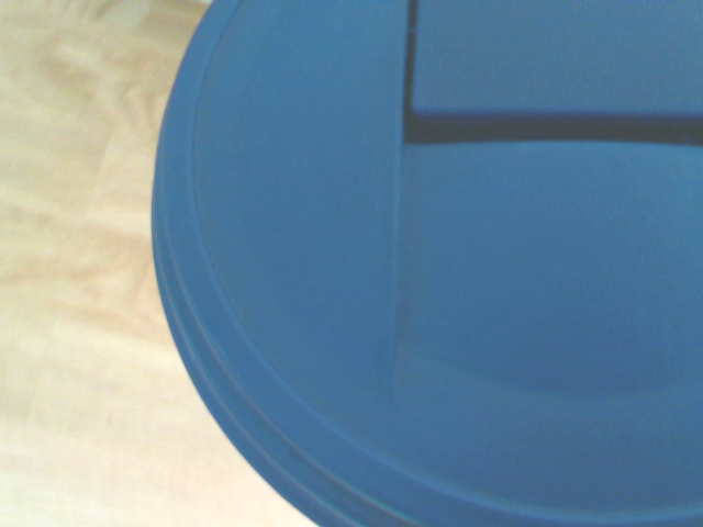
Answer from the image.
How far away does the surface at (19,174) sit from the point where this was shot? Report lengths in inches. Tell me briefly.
The distance between the lens and the surface at (19,174) is 13.9 in.
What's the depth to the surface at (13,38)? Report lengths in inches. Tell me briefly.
The distance from the camera to the surface at (13,38) is 14.0 in.
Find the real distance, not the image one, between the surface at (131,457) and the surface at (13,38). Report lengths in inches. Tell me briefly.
Taking depth into account, the surface at (131,457) and the surface at (13,38) are 9.0 in apart.
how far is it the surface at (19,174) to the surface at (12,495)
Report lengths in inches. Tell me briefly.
Measured in 3D, the distance from the surface at (19,174) to the surface at (12,495) is 6.5 in.
